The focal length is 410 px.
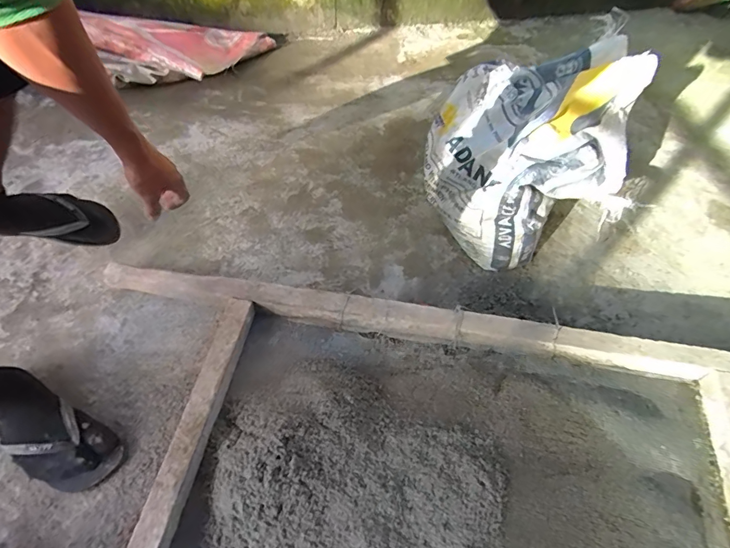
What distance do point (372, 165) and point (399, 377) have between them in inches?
22.86

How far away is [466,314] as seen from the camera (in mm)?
748

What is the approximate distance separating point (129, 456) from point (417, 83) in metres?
1.19

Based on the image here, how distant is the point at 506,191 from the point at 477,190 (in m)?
0.06

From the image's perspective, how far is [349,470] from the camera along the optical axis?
593 millimetres

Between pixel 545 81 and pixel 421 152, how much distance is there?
37.1 centimetres

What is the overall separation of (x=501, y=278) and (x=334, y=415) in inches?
18.59

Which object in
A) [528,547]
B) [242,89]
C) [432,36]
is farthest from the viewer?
[432,36]

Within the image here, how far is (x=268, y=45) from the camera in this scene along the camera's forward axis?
132.0 centimetres

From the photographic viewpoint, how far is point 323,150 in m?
1.10

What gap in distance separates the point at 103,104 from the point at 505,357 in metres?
0.69

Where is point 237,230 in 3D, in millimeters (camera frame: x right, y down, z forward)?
(-285, -97, 928)

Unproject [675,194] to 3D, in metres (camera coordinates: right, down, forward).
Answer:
(0.774, -0.199, 1.030)

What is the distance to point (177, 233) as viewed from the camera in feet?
3.03

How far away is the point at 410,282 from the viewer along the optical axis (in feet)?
2.88

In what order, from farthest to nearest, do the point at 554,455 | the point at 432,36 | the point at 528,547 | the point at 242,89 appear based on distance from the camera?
the point at 432,36 > the point at 242,89 > the point at 554,455 > the point at 528,547

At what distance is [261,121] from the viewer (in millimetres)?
1137

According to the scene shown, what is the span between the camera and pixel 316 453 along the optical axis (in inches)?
23.56

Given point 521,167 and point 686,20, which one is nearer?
point 521,167

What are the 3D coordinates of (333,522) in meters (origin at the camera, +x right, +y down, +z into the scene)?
(-0.042, 0.339, 0.565)

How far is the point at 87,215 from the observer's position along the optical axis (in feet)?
2.71

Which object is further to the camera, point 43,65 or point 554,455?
point 554,455
